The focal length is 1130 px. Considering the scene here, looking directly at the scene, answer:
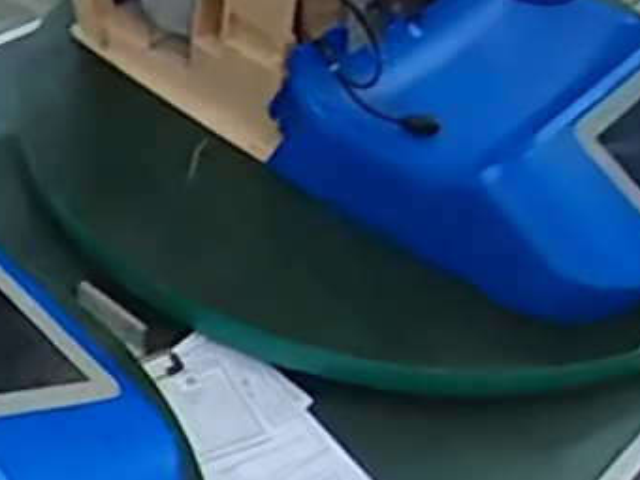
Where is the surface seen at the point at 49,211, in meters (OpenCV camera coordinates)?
(-0.233, -0.025, 0.963)

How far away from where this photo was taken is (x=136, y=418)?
2.262 feet

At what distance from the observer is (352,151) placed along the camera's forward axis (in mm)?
946

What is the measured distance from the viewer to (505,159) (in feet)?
2.95

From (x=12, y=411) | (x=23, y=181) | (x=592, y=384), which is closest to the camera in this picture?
(x=12, y=411)

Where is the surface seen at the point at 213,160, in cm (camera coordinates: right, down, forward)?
(-9.3, -6.8, 98.8)

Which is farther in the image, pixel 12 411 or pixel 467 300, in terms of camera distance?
pixel 467 300

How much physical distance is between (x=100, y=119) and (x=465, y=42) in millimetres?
333

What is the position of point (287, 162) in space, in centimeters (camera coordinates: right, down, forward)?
(-2.9, -6.5, 97.9)

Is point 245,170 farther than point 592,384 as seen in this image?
Yes

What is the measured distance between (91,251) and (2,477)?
361 mm

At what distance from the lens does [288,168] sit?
0.98 metres

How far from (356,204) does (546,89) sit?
21.9cm

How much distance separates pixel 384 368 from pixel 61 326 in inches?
10.02

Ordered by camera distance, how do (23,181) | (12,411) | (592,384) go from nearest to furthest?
(12,411) → (592,384) → (23,181)

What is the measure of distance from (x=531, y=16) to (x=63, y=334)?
0.49 meters

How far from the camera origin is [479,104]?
1.09m

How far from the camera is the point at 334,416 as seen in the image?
0.85m

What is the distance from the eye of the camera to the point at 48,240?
0.98 meters

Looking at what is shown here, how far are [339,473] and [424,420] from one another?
98mm

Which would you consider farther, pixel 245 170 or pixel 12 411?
pixel 245 170

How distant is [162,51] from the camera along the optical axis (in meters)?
1.05

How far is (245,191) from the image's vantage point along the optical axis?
3.223 ft
